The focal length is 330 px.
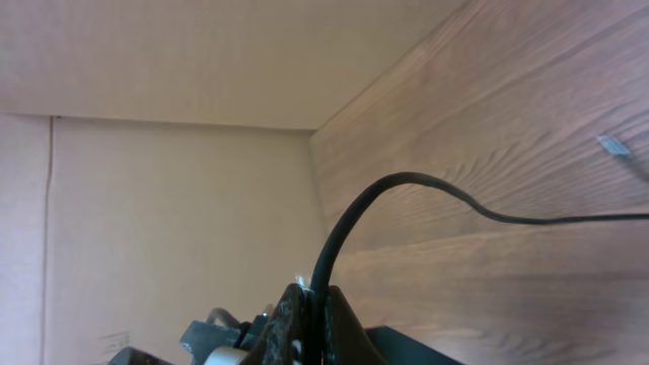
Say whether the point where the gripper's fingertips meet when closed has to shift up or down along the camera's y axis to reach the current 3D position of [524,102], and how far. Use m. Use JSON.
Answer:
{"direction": "up", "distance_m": 0.150}

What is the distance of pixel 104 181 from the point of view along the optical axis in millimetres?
784

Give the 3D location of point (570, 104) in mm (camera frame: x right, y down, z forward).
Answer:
(330, -101, 432)

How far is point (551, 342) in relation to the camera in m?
0.467

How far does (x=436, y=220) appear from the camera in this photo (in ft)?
2.090

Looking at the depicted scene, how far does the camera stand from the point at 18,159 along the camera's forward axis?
723 millimetres

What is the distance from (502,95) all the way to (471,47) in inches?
4.22

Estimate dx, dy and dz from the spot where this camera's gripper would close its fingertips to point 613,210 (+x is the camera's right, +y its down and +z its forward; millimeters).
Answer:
(357, 1, 305)

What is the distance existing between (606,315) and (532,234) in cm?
12.4

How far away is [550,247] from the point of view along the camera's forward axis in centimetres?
46.2

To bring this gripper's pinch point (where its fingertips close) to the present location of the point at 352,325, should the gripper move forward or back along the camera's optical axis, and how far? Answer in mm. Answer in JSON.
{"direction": "back", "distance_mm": 26}

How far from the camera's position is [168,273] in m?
0.796

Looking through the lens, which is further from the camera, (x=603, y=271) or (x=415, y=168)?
(x=415, y=168)

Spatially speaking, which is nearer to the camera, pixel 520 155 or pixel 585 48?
pixel 585 48

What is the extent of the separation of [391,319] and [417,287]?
0.437 feet

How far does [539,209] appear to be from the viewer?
47.2 centimetres

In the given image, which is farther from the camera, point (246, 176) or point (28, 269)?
point (246, 176)

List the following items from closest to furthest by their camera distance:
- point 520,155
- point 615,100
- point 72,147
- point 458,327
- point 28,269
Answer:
point 615,100, point 520,155, point 458,327, point 28,269, point 72,147

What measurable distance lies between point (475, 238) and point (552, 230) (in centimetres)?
12.6

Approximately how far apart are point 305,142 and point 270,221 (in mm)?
288

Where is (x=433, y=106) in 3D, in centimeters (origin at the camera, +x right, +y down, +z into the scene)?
(21.4, -14.2, 62.9)

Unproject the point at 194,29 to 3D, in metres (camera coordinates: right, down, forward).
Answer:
(-0.200, -0.238, 0.514)

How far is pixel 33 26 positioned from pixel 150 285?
558mm

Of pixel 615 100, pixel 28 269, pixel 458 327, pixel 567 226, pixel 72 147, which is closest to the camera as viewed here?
pixel 615 100

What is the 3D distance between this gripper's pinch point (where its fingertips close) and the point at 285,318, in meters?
0.026

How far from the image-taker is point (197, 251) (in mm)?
838

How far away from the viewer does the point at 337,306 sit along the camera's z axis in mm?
78
